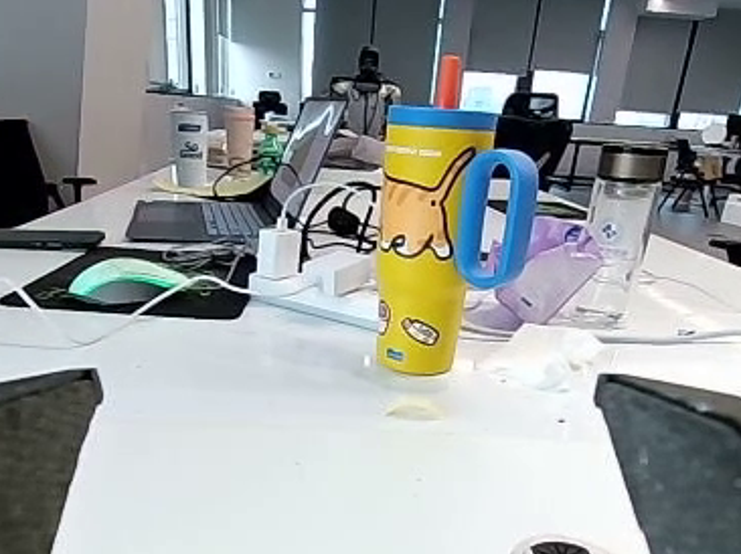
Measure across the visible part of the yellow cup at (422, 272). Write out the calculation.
True size ≈ 20.2 cm
Endpoints: (410, 372), (443, 109)
Apparent size = √((443 - 410)² + (372 - 109)²) = 265 px
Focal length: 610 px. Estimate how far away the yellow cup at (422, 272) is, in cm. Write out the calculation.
Distance = focal length × true size / apparent size = 610 × 20.2 / 265 = 46.5 cm
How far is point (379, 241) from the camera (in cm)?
48.8
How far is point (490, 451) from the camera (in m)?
0.393
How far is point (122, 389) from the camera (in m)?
0.442
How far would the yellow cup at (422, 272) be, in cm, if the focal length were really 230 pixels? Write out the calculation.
Distance = focal length × true size / apparent size = 230 × 20.2 / 265 = 17.5 cm
